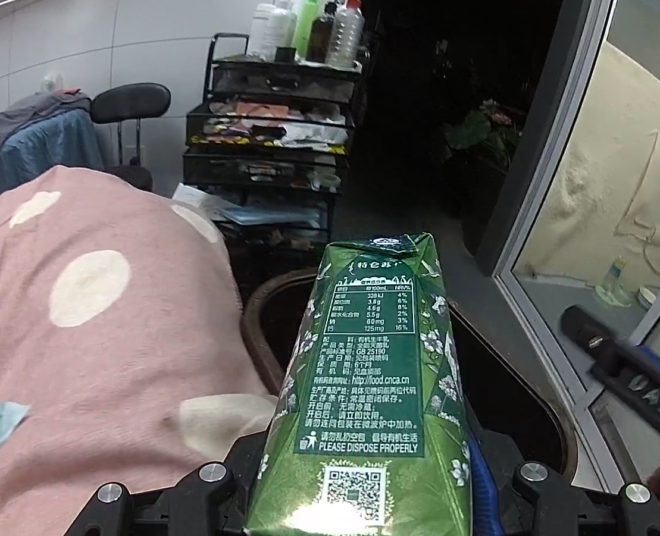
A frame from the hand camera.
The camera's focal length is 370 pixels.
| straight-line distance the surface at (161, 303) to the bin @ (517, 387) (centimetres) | 30.3 |
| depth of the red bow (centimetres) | Not in view. |
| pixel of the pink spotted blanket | (94, 339) |
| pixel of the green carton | (371, 399) |
